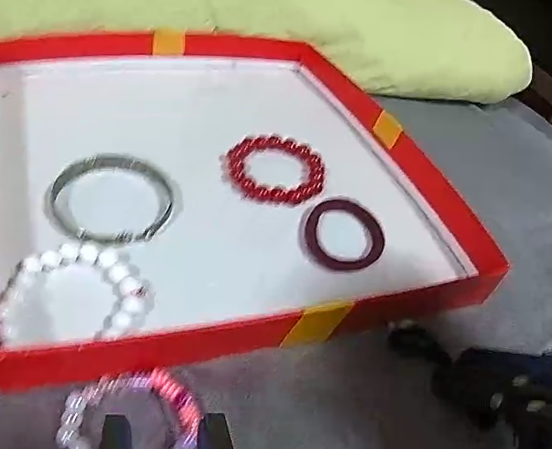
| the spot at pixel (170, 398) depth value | 0.19 m. |
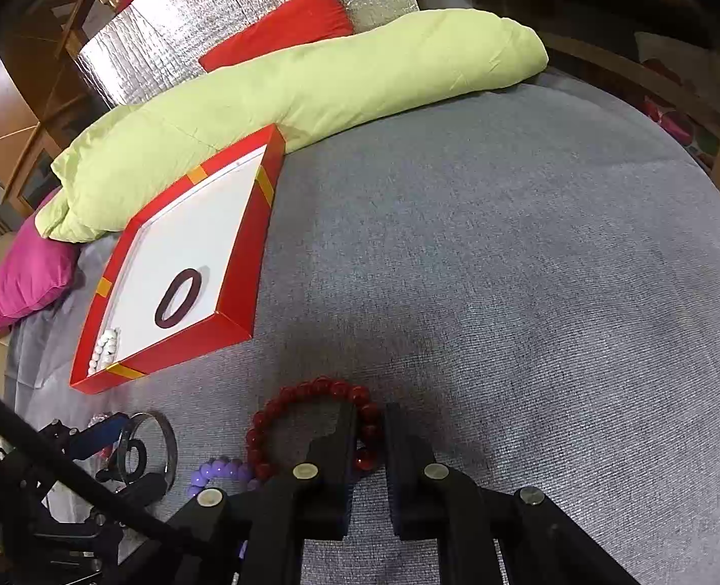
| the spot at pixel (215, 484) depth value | 0.13 m. |
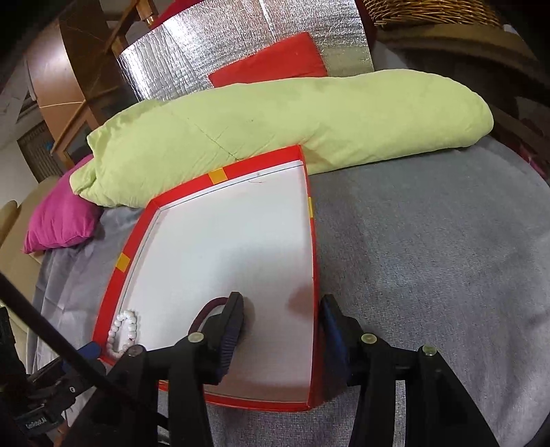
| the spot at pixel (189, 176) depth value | 0.29 m. |
